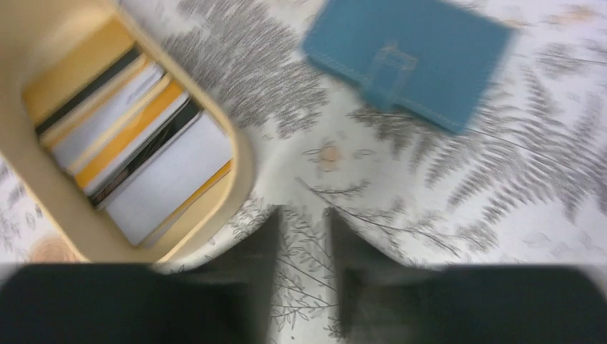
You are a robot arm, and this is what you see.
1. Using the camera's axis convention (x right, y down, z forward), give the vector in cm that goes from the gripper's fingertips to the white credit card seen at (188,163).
(-7.0, -2.6, 3.6)
